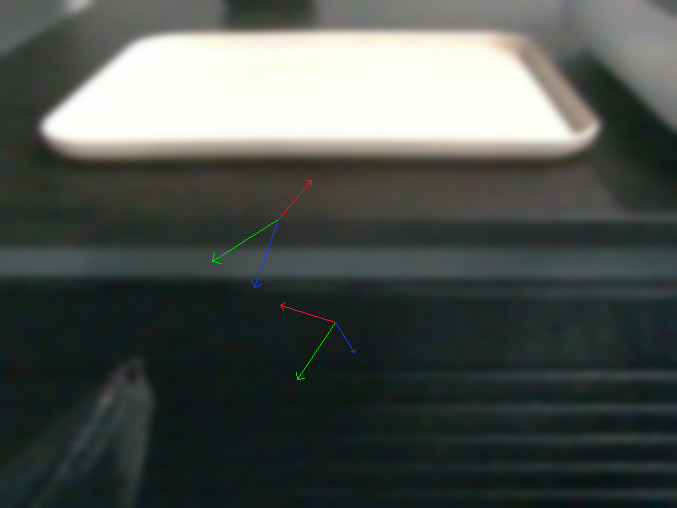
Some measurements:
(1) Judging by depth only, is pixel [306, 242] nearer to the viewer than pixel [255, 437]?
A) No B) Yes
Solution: B
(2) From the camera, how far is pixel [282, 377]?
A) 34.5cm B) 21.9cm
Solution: A
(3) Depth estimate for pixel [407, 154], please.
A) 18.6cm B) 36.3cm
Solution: B
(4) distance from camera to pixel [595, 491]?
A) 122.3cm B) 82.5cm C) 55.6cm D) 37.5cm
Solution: D
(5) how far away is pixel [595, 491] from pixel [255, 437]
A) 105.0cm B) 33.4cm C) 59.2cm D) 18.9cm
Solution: D
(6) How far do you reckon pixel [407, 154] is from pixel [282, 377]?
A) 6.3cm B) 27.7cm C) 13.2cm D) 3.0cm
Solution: C
